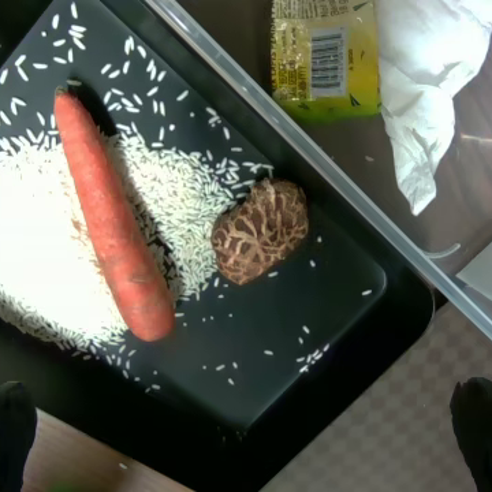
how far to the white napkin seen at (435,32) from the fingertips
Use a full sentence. The separation between the fingertips and the white napkin measures 8.2 inches.
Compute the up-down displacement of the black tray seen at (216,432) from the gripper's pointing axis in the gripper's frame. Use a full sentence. Relative to where the jaws point in the wrist view, the black tray is 7.1 inches down.
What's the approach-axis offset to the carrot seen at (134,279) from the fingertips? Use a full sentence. The forward distance from the fingertips along the gripper's pointing direction to the carrot is 5.0 inches.
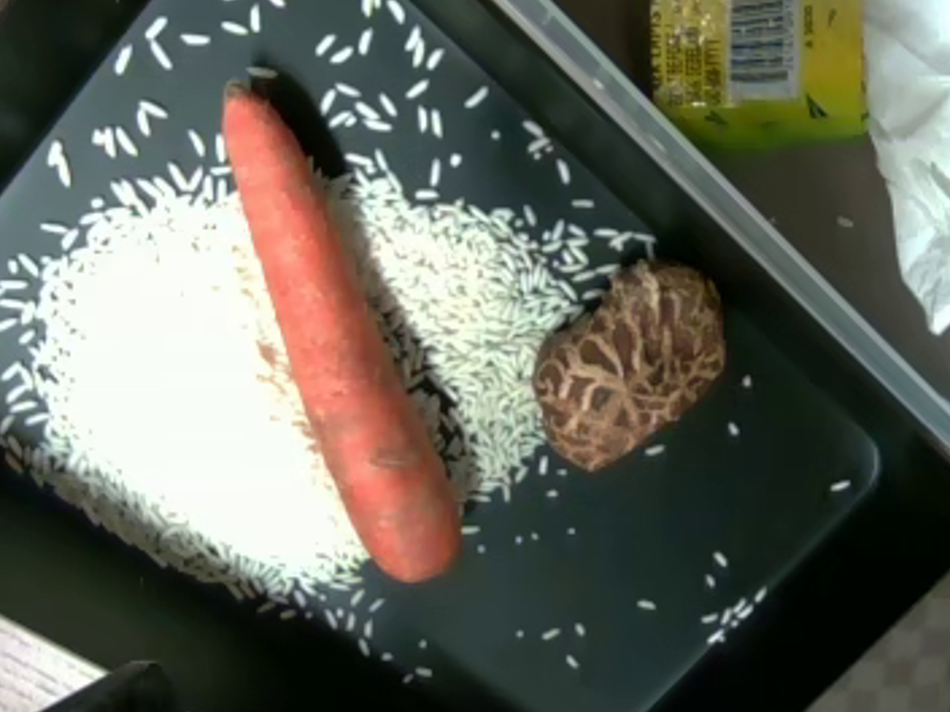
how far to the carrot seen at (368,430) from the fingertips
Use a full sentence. The separation between the fingertips and the carrot measures 5.7 inches.
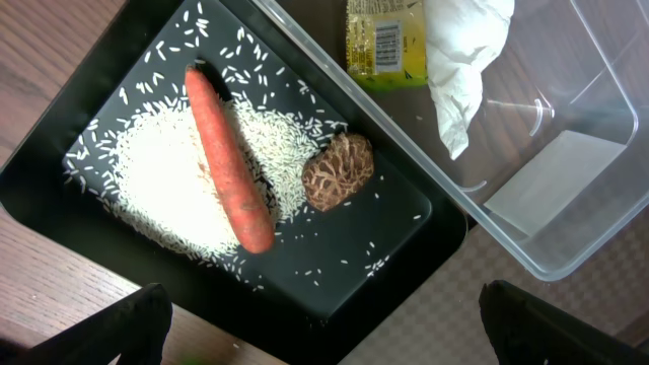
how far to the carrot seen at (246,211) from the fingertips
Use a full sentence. The separation between the fingertips and the carrot measures 5.7 inches.
